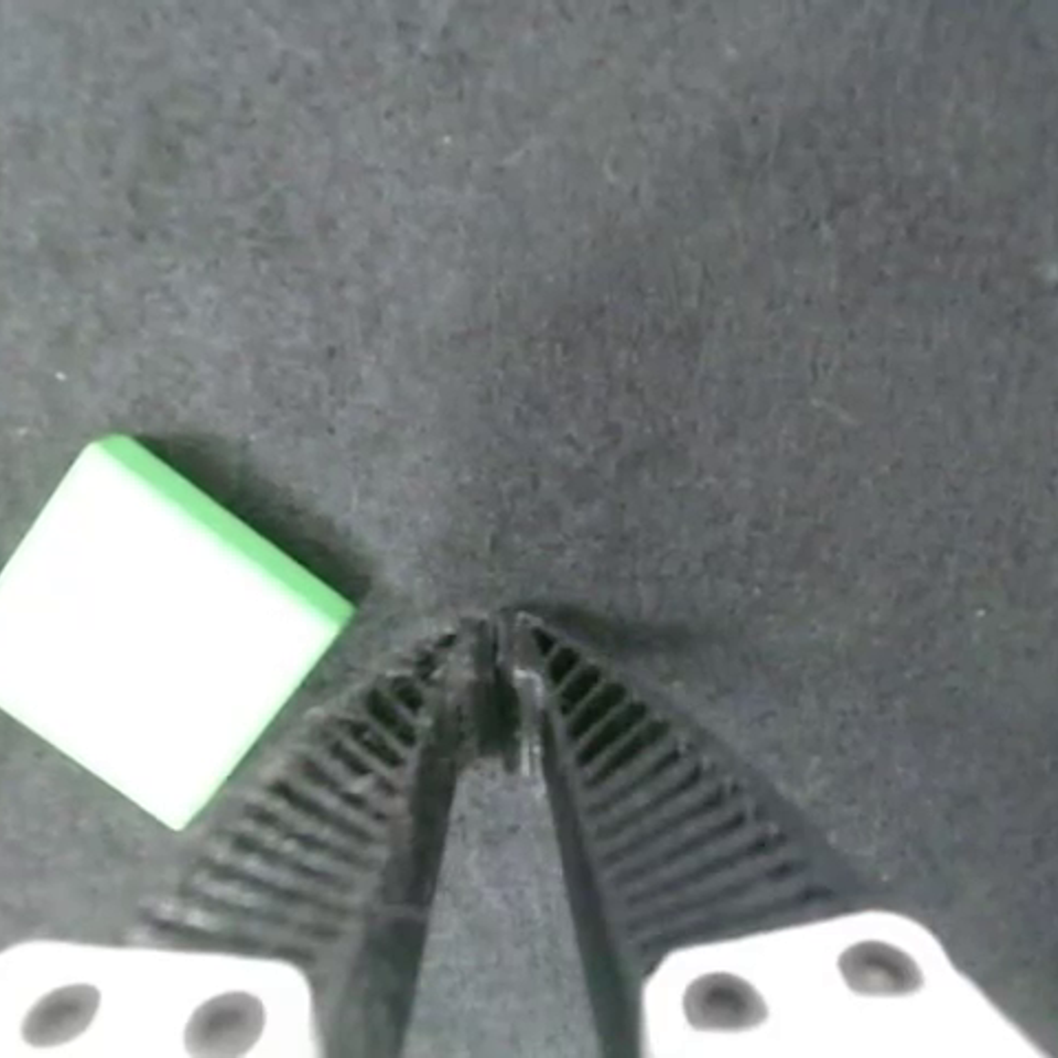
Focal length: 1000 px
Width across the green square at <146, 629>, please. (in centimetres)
Probably around 3.5cm.

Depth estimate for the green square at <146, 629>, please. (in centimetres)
11.7cm.

